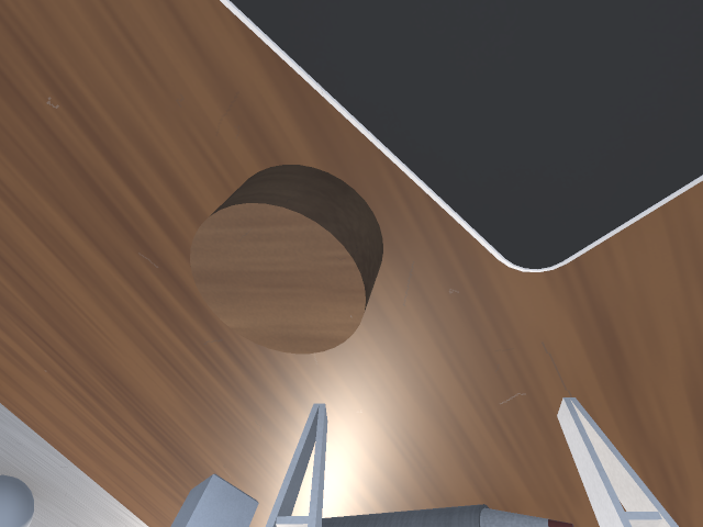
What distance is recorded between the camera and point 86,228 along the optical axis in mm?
139

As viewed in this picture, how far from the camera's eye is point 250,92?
102 mm

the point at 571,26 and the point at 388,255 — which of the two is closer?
the point at 571,26

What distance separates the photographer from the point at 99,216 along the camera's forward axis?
0.134m

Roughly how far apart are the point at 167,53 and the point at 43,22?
31 millimetres

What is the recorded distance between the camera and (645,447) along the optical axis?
13.2cm

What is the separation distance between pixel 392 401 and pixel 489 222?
0.076 meters

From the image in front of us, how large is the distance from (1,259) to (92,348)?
0.043m

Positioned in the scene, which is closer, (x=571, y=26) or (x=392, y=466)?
(x=571, y=26)

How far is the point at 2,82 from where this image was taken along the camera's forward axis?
11.6cm

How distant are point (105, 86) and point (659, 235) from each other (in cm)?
12.9

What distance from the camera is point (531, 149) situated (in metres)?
0.086

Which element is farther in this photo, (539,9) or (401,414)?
(401,414)

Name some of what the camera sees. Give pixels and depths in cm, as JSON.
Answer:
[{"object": "cylinder", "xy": [289, 259], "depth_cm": 9.9}, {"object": "cube", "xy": [216, 505], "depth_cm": 19.7}]

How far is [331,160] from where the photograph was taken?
4.18 inches

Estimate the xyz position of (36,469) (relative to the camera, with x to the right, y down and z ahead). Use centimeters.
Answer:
(-17.7, 11.6, 25.8)

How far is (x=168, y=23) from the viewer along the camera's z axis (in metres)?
0.098

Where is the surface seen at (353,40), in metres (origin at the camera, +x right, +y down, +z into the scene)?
(0.000, -0.040, 0.083)
